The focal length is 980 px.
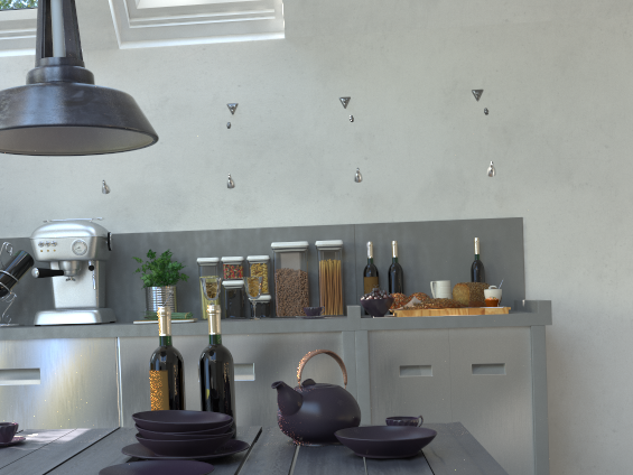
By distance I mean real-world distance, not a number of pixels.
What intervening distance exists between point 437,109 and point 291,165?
2.36 ft

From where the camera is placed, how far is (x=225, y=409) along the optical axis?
246 centimetres

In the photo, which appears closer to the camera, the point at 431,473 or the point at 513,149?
the point at 431,473

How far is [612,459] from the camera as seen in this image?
4.59 meters

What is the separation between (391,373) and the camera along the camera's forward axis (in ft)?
13.4

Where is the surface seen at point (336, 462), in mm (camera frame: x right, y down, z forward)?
(41, 488, 2112)

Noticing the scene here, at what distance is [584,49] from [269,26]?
1441 mm

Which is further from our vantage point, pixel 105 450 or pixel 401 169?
pixel 401 169

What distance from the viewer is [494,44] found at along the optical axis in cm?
471

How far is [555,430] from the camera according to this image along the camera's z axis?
4603mm

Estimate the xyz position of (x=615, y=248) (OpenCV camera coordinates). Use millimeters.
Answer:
(1357, 58, 4645)

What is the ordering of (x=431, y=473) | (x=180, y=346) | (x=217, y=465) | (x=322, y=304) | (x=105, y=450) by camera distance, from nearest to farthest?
(x=431, y=473) → (x=217, y=465) → (x=105, y=450) → (x=180, y=346) → (x=322, y=304)

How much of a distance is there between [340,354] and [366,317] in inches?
7.8

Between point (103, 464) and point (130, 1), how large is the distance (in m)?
3.09

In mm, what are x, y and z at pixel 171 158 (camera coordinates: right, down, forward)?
(-687, -377, 4712)

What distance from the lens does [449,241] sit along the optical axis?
4.65m

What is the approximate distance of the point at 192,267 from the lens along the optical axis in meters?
4.67

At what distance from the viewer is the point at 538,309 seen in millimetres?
4069

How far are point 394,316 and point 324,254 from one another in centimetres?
51

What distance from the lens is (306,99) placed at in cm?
471

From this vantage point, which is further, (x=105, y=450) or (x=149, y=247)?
(x=149, y=247)

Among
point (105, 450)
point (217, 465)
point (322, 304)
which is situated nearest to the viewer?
point (217, 465)

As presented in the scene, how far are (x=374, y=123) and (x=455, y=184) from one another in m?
0.47
